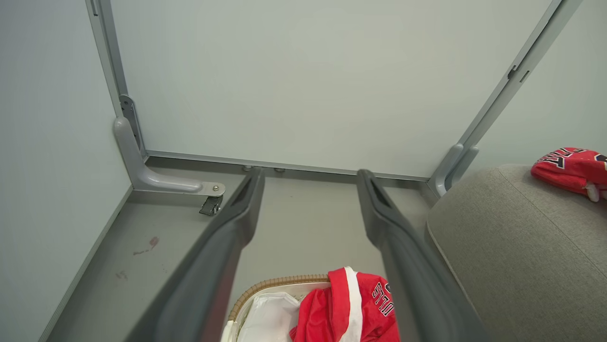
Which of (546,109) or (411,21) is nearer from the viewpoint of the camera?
(411,21)

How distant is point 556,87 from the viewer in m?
0.660

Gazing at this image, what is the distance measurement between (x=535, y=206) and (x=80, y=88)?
0.789 m

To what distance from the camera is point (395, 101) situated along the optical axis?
635mm

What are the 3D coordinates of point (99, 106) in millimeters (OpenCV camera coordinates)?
(-361, -98, 388)

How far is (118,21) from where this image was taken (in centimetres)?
43.7

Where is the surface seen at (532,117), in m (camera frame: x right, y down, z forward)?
(0.746, -0.147, 0.723)

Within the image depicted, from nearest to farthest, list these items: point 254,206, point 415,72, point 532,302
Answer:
point 254,206
point 532,302
point 415,72

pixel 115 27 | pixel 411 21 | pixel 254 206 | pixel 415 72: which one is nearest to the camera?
pixel 254 206

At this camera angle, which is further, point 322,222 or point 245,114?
point 322,222

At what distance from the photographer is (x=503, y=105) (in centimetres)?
68.7

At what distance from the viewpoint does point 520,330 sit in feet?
1.158

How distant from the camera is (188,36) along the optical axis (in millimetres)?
474

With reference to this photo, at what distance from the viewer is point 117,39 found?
1.498 ft

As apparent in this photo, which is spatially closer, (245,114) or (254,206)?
(254,206)

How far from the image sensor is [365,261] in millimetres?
607

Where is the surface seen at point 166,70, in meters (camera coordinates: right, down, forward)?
(-0.313, -0.208, 0.511)

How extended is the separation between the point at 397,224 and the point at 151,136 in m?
0.697

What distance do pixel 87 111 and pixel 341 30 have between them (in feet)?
1.659

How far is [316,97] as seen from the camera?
1.964ft

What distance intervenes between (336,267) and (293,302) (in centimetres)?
21.3

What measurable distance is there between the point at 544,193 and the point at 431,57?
381 mm

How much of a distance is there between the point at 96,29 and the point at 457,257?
0.806 metres
